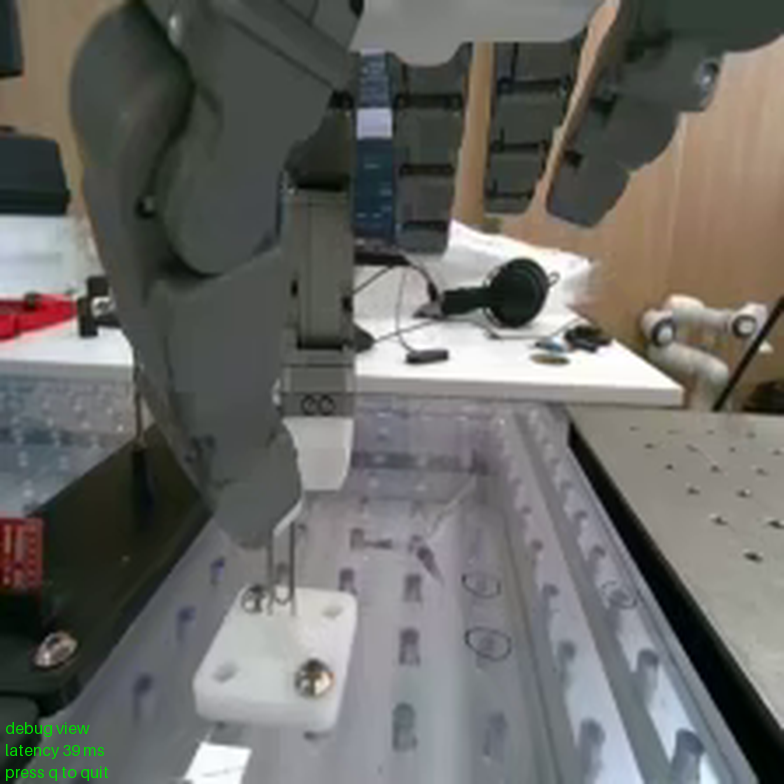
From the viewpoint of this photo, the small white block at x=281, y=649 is 14 centimetres away.
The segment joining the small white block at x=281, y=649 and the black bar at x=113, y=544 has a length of 9 centimetres.
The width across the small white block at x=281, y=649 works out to 4 centimetres.
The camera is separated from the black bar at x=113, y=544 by 18 centimetres.
